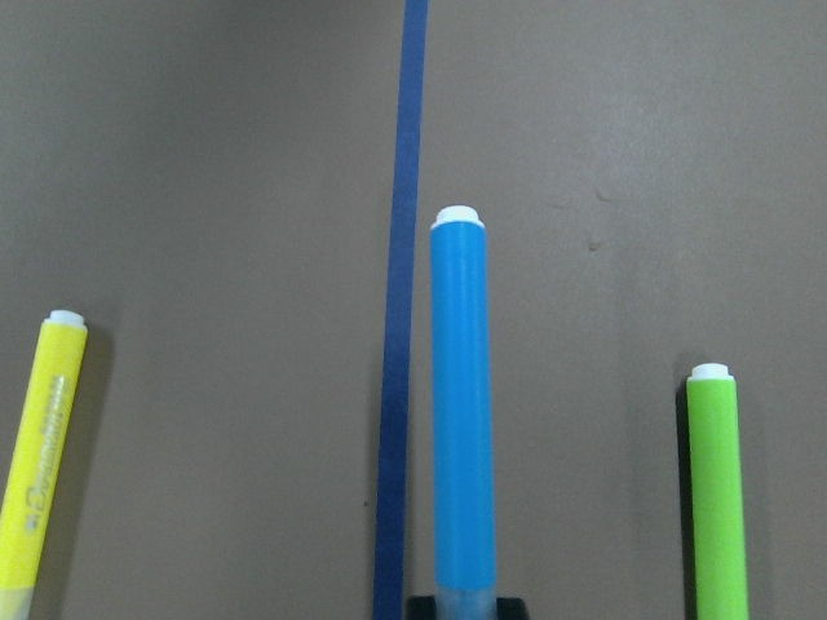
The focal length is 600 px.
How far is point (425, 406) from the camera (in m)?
0.220
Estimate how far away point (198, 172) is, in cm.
25.1
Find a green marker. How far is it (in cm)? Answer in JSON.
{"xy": [711, 386], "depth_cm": 20.3}
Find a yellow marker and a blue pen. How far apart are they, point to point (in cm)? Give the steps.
Yellow marker: at (56, 368), depth: about 22.1 cm
Blue pen: at (463, 461), depth: about 14.7 cm
Gap in the image plane: about 14.6 cm
Depth gap = 22.1 - 14.7 = 7.4 cm
Distance = sqrt(gap in the image plane^2 + depth gap^2) = sqrt(14.6^2 + 7.4^2) = 16.4 cm
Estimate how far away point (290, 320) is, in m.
0.232
